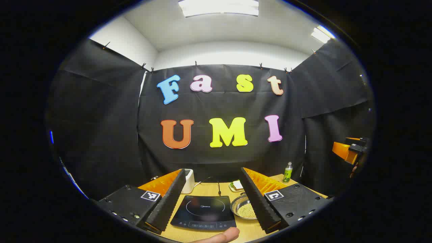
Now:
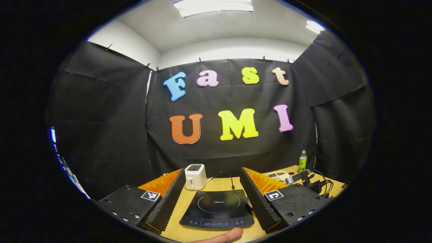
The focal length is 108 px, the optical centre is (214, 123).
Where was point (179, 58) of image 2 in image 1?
[176, 59]
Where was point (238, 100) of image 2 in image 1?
[230, 107]
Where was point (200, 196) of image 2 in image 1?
[188, 200]
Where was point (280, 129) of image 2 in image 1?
[270, 139]
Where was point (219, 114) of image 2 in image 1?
[210, 121]
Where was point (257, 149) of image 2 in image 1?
[244, 157]
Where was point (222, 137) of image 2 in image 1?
[211, 144]
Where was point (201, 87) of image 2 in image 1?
[194, 92]
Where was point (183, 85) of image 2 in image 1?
[177, 89]
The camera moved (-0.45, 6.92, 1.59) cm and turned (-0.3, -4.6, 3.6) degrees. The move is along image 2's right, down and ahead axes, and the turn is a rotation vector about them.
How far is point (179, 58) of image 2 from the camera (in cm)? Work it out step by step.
In image 1: (176, 59)
Lens distortion: too large to triangulate
Depth by eye ≈ 173.4 cm
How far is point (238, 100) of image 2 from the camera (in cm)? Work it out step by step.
In image 1: (230, 107)
Lens distortion: small
With the camera's turn undone = (230, 107) rotated by (0.3, 4.6, -3.6) degrees = (238, 105)
Parallax in y = 105 − 100 = 5 px, too small to triangulate
Depth by eye ≈ 102.3 cm
